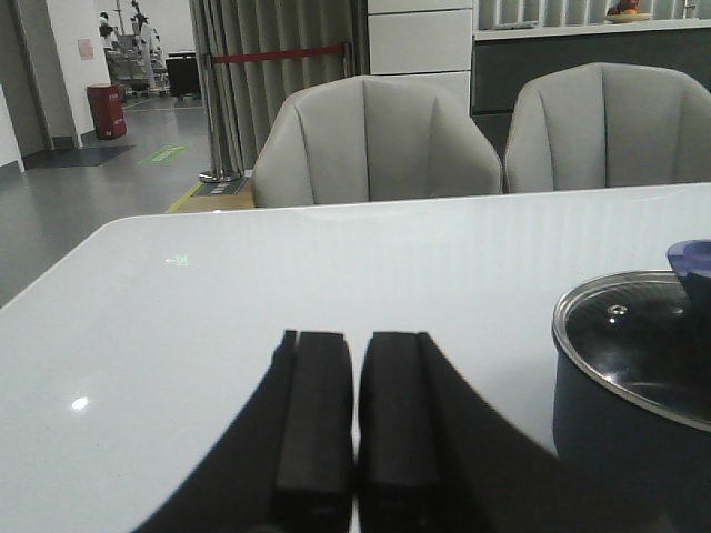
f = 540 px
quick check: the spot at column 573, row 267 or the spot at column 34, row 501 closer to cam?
The spot at column 34, row 501
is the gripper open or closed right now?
the gripper looks closed, or very nearly so.
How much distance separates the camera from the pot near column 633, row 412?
26.5 centimetres
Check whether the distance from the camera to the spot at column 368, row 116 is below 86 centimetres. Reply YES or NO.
NO
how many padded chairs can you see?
there are two padded chairs.
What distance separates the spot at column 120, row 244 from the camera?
74.9 centimetres
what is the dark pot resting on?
the white table
